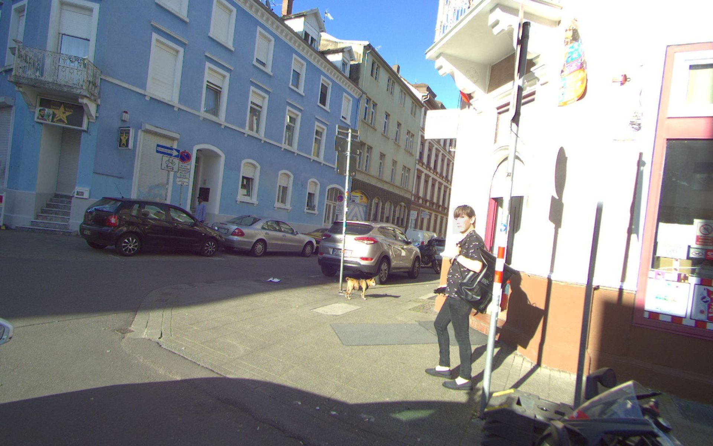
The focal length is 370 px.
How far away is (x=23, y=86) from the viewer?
35.2 ft

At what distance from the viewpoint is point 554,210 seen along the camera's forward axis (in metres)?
4.57

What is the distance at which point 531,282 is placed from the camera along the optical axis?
480 centimetres

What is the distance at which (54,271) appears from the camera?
664 cm

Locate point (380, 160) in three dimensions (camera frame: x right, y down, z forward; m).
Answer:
(1.95, -6.10, 31.85)

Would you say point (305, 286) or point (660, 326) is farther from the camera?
point (305, 286)

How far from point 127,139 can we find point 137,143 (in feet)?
3.09

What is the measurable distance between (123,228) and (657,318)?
34.9 ft

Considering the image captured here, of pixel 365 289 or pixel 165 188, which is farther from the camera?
pixel 165 188

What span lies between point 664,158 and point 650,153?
5.6 inches

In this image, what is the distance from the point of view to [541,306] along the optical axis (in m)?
4.54

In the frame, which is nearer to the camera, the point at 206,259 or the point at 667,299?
the point at 667,299

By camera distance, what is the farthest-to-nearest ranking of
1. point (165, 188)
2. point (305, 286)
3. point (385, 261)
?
point (165, 188), point (385, 261), point (305, 286)

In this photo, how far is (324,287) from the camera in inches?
336

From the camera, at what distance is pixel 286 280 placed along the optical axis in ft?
29.9

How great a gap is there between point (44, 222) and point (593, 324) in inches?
590

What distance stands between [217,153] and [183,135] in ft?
5.79

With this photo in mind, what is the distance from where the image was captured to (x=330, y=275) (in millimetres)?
10419

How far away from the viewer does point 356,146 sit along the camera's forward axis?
26.8 ft

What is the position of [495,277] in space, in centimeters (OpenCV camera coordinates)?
(117, 36, 313)

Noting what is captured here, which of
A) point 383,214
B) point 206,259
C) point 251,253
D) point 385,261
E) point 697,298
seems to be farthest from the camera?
point 383,214

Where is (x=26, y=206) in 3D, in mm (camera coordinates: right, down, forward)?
(-10574, -803, 11675)

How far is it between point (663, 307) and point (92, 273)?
28.9 feet
